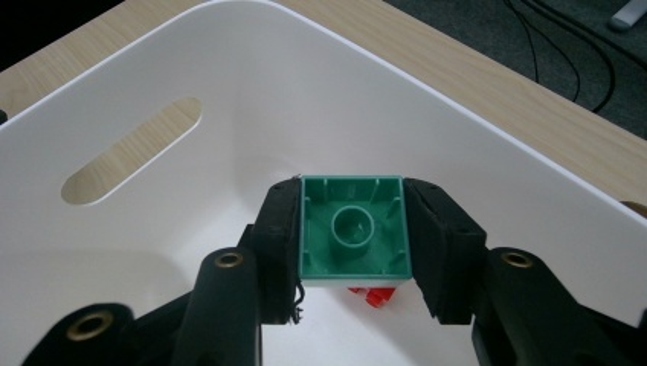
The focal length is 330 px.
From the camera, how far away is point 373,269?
0.10 meters

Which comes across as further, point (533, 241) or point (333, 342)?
point (333, 342)

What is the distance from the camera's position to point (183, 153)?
20.4cm

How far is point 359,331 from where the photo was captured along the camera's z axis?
0.721 ft

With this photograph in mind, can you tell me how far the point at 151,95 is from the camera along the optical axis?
164 mm

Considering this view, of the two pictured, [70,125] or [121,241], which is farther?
[121,241]

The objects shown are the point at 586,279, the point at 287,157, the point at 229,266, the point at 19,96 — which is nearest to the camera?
the point at 229,266

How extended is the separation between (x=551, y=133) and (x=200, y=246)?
1.012ft

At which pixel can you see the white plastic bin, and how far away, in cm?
(489, 163), 12.9 cm

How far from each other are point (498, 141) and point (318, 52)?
87 millimetres

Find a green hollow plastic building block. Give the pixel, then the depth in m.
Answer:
(353, 229), 0.102 m

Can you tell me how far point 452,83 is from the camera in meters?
0.32

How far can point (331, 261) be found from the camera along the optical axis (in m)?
0.10

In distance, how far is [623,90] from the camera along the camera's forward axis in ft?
3.58

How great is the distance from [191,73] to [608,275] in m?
0.20

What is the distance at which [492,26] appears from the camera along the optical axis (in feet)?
4.10

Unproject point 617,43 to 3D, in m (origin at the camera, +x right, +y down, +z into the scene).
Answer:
(1.054, -0.499, 1.182)

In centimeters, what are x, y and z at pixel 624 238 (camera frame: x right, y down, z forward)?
(9.8, 1.8, 10.7)
